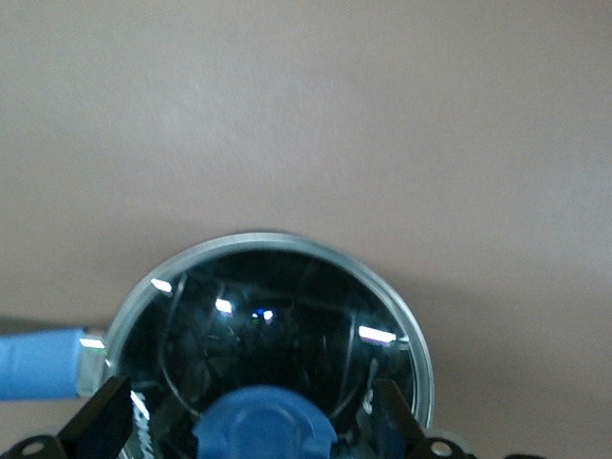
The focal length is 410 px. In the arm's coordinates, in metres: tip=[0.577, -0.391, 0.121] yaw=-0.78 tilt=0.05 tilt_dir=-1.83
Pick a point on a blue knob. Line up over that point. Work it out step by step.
Blue knob: at (266, 439)
Where the gripper would land: (258, 314)
Gap right in the image ≈ 0.005 m
Gap up in the image ≈ -0.021 m
Image right, in the arm's axes = (cos(yaw), sin(yaw)) = (cos(-0.78), sin(-0.78)) = (0.711, -0.703)
Image up, in the arm's axes = (-sin(yaw), cos(yaw)) = (0.703, 0.711)
Move = gap right * image right + gap up * image up = 0.005 * (0.711, -0.703) + (-0.021) * (0.703, 0.711) = (-0.011, -0.018) m
New position = tip + move = (0.577, -0.391) + (-0.011, -0.018) = (0.566, -0.409) m
Length of the move = sqrt((-0.011)^2 + (-0.018)^2) = 0.021 m
Already lined up (within 0.02 m)? 0.021 >= 0.02, so no
